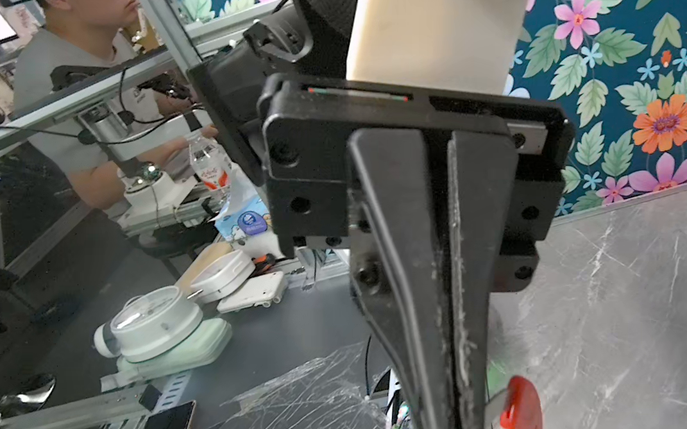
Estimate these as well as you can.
When you look at this photo, can you tell me which of the two, pixel (460, 258) or pixel (665, 294), is positioned farther away from the camera that took it?
Pixel (665, 294).
When you look at this photo, can you tell me which of the two, pixel (638, 17) or pixel (213, 305), is positioned farther away from the camera that took it?
Pixel (213, 305).
When you look at this photo, can you tell me which of the two, pixel (276, 419) or pixel (313, 223), is positioned farther away from the camera that took it?
Pixel (276, 419).
